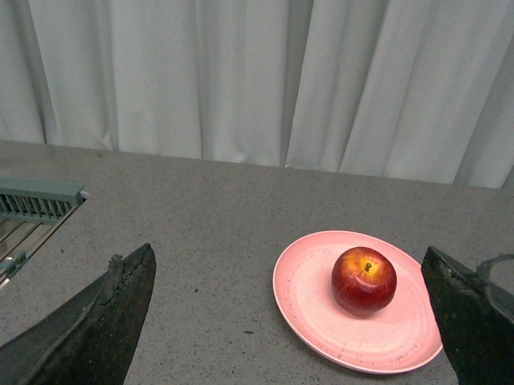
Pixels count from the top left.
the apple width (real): 7.9 cm
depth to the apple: 38.4 cm
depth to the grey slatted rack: 64.2 cm
